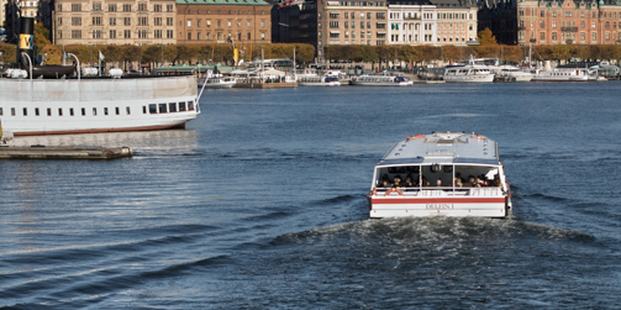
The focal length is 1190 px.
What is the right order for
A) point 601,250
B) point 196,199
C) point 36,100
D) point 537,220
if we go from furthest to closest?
point 36,100 > point 196,199 > point 537,220 > point 601,250

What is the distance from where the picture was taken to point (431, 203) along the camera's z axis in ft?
101

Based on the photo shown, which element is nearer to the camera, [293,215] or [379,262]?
[379,262]

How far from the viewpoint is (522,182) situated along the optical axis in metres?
47.3

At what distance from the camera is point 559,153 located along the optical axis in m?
61.5

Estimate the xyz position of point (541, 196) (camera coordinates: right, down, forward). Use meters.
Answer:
(8.17, 1.48, 41.82)

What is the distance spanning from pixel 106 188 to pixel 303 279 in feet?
70.8

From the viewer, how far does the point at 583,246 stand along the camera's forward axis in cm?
2969

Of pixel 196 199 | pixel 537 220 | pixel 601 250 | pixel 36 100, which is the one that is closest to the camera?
pixel 601 250

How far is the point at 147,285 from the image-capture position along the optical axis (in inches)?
1022

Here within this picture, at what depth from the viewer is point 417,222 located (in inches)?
1229

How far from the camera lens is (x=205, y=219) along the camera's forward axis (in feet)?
119

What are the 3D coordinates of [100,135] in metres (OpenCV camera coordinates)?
(-13.65, -1.26, 78.27)

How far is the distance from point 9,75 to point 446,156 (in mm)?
53934

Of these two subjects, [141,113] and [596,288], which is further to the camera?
[141,113]

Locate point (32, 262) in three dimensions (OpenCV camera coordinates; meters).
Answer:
(-6.61, 2.56, 28.50)

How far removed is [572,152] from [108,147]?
24.3 metres

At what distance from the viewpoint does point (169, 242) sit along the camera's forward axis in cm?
3161

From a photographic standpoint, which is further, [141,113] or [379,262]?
[141,113]

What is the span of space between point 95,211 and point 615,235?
54.2 feet

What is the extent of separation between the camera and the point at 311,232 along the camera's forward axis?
106 ft

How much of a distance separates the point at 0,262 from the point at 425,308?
36.9ft

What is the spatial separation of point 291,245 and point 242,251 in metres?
1.37
